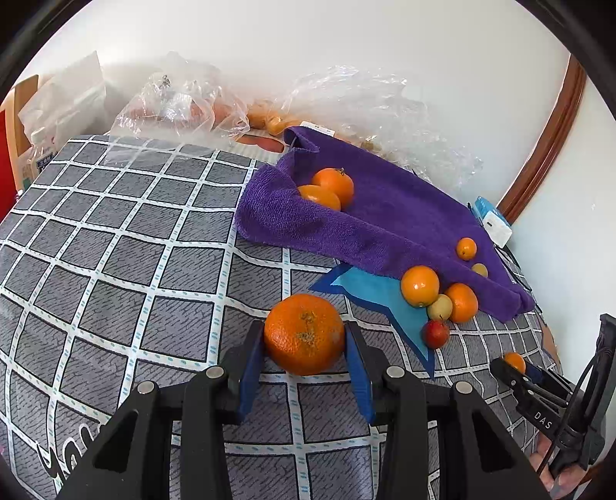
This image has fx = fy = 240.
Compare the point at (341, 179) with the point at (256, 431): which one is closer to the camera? The point at (256, 431) is closer.
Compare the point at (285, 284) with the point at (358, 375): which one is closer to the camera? The point at (358, 375) is closer.
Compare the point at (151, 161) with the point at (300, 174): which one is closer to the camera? The point at (151, 161) is closer.
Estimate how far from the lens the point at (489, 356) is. Close to 17.7 cm.
